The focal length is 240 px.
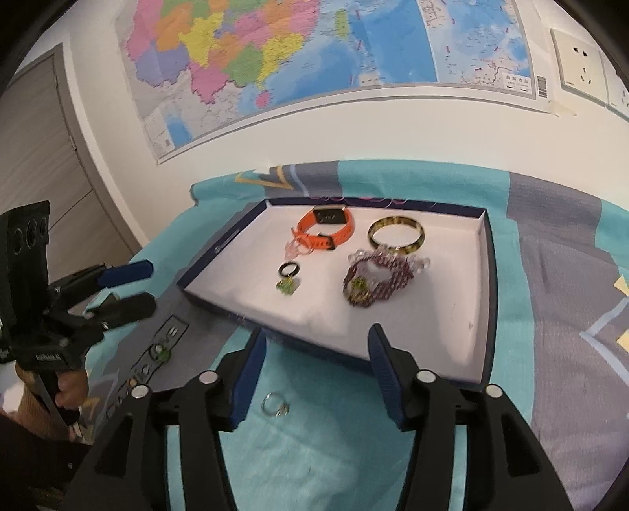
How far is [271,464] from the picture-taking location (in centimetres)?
11.9

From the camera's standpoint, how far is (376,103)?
0.861ft

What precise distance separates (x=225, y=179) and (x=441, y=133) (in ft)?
1.444

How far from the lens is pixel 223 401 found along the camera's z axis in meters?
0.067

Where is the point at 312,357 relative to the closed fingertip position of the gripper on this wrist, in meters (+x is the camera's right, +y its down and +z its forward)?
(-0.004, 0.028, 0.045)

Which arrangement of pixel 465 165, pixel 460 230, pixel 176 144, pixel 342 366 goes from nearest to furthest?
pixel 342 366
pixel 460 230
pixel 465 165
pixel 176 144

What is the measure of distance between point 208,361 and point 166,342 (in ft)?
0.243

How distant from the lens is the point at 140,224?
1115 mm

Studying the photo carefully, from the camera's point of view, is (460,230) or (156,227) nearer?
(460,230)

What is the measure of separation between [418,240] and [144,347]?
1.080 ft

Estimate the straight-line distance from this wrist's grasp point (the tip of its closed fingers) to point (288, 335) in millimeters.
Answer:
37

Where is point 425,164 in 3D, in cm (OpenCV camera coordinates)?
(15.0, -14.6, 28.2)

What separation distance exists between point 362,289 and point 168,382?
205 mm

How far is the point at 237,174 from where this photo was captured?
46.6cm

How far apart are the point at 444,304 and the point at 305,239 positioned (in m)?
0.156

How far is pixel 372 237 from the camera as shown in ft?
0.795

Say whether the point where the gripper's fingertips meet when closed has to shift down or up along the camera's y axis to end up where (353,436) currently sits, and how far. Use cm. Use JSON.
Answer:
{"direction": "down", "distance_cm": 6.6}

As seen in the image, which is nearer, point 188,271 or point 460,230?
point 460,230

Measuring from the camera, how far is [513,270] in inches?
6.71

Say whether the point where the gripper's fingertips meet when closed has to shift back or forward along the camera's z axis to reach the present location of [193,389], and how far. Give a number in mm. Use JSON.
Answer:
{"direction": "back", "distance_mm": 63}

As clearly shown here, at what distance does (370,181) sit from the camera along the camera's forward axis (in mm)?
330

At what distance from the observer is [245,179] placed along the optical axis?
455mm

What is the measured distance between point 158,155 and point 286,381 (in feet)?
2.546

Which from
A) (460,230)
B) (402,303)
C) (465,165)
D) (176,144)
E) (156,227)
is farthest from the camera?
(156,227)

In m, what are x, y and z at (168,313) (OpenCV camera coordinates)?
(-0.185, 0.052, 0.259)

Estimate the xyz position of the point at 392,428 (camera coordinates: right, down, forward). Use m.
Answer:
(0.048, 0.097, 0.121)

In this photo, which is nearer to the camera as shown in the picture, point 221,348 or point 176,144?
point 221,348
